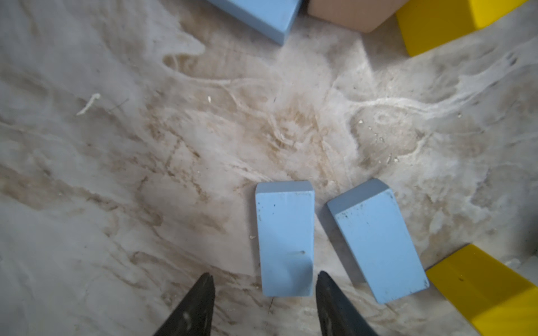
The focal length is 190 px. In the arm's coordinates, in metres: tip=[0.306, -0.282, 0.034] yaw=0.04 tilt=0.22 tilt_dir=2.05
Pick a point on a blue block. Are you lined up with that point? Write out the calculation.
Blue block: at (285, 238)
Going straight down, the gripper lands at: (267, 266)
Offset right in the picture ≈ 0.010 m
Offset up in the picture ≈ 0.017 m
Picture right, in the arm's axes = (cos(yaw), sin(yaw)) = (cos(0.04), sin(0.04)) = (0.999, 0.040)
Picture up, in the arm's axes = (-sin(yaw), cos(yaw)) = (-0.040, 0.999)
Move = offset right × picture right + offset up × picture up = 0.010 × (0.999, 0.040) + 0.017 × (-0.040, 0.999) = (0.009, 0.017) m
Goal = tip + move = (0.306, -0.282) + (0.009, 0.017) = (0.315, -0.265) m
Distance to move = √(0.009² + 0.017²) = 0.019 m
Lined up (within 0.02 m)? 0.019 < 0.02, so yes
